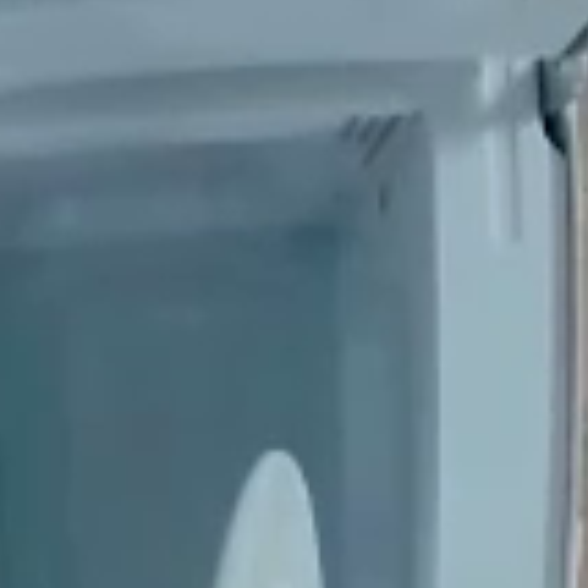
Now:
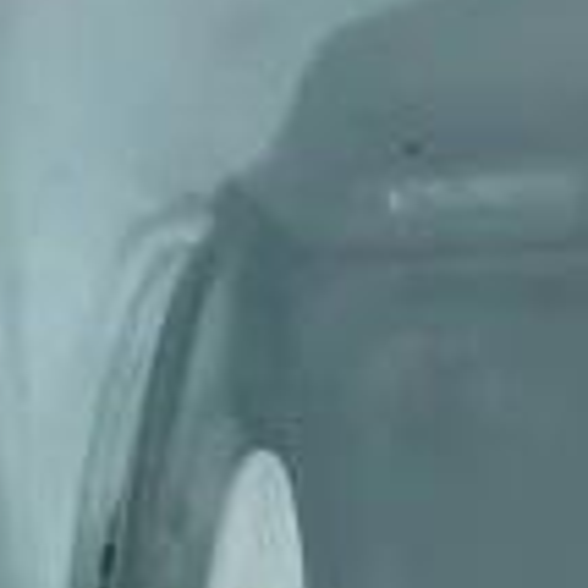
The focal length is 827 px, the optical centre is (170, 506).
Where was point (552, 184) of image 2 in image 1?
[181, 204]
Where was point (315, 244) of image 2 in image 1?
[12, 250]
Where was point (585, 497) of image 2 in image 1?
[214, 433]
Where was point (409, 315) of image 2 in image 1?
[83, 298]
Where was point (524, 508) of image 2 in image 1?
[169, 440]
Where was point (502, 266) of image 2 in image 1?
[155, 262]
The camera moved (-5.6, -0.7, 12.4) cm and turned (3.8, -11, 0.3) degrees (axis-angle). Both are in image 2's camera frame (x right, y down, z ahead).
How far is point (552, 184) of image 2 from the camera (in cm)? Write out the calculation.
Same point in image 1: (181, 204)
Lens distortion: too large to triangulate
Depth ≈ 27.1 cm
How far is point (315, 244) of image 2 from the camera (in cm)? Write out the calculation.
Same point in image 1: (12, 250)
Lens distortion: too large to triangulate
Depth ≈ 29.1 cm
